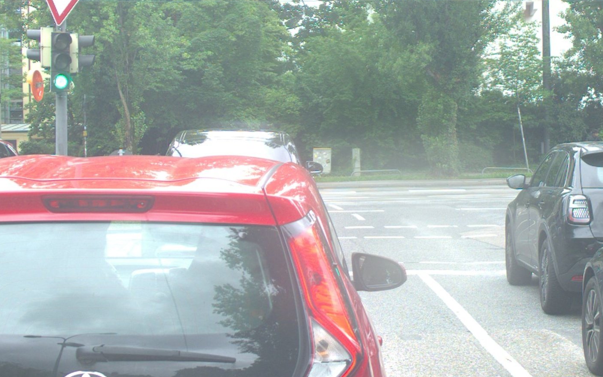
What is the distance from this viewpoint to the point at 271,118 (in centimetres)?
5929

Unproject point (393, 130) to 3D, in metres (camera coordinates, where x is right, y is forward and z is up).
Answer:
(3.67, 59.19, 2.32)

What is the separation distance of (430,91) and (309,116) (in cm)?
499

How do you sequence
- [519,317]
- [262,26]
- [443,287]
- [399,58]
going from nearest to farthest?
[519,317]
[443,287]
[399,58]
[262,26]

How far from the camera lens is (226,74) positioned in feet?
188

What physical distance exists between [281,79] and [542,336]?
5094 cm

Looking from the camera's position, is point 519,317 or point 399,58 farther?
point 399,58

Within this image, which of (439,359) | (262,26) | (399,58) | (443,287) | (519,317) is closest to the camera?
(439,359)

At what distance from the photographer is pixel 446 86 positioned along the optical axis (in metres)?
52.8

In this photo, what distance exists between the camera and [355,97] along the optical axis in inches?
2303

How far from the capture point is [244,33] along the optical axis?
59.1 m

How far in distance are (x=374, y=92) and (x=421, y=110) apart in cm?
210

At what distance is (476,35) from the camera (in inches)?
2113

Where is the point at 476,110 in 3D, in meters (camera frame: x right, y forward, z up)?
(7.03, 59.14, 3.11)

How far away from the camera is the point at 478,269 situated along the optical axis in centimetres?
1743

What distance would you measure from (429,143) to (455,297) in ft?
155

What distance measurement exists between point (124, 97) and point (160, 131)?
3.32 m

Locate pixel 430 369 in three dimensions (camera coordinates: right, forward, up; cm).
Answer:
(87, 998, -121)

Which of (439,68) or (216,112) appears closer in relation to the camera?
(439,68)

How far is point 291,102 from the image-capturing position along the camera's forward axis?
196 feet

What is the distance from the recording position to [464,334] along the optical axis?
38.3 ft

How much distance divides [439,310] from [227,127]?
152 ft
